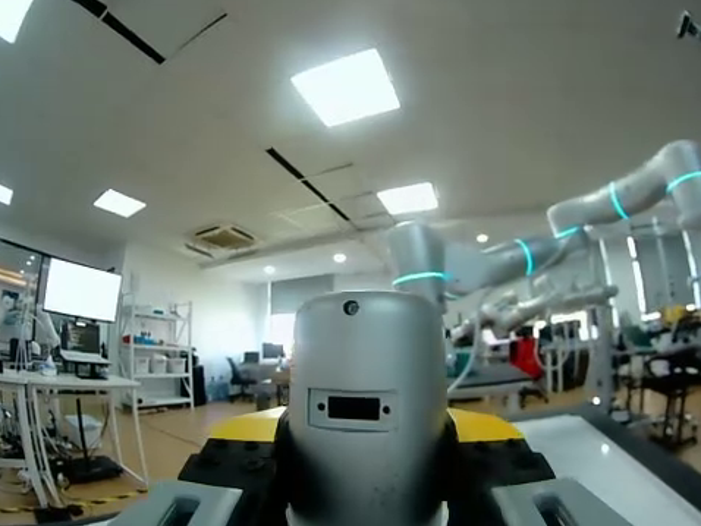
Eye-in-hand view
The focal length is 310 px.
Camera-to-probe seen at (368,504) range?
Roughly 7 cm.
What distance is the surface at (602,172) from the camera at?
The surface at (602,172) sits about 256 cm away.
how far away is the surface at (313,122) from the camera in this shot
It's 225 cm away.
